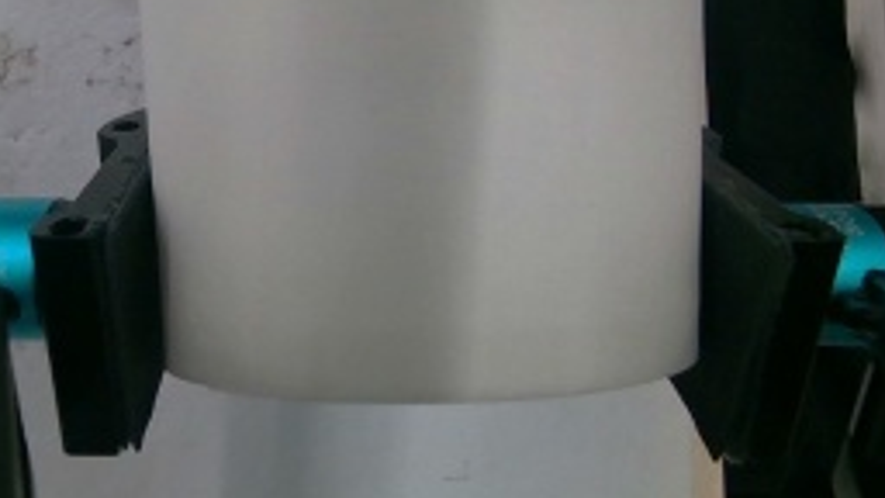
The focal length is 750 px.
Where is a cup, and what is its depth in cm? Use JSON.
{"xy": [423, 63], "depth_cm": 6.7}
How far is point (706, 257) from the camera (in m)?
0.08
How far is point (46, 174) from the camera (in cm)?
18.1
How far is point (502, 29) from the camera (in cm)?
6.7
